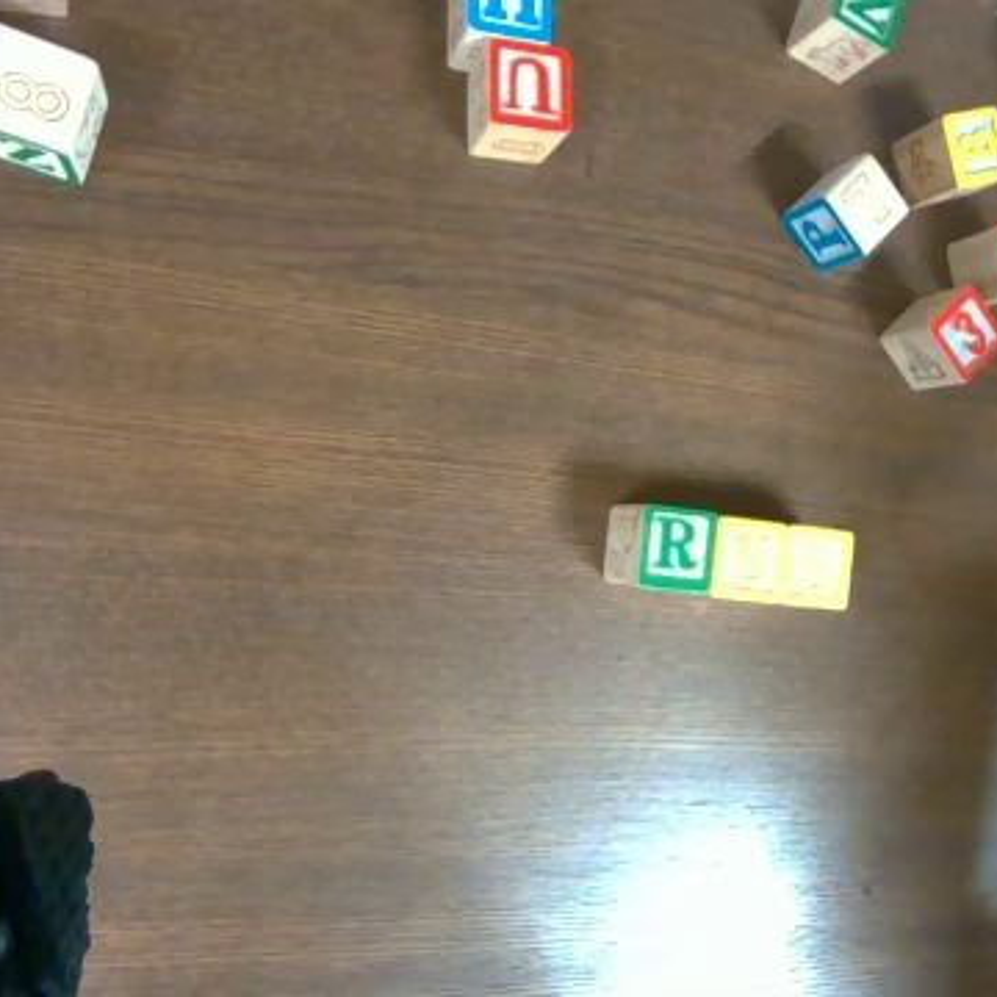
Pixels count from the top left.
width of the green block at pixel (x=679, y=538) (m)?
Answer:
0.027 meters.
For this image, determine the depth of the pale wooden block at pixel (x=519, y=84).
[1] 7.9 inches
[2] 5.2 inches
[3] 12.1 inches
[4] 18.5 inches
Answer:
3
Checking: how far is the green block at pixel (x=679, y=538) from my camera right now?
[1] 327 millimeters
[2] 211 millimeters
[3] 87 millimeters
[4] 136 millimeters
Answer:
1
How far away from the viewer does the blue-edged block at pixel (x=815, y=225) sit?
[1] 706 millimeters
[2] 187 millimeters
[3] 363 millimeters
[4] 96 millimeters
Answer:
3
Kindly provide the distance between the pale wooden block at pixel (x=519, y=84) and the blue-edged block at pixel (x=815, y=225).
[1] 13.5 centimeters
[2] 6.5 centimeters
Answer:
1
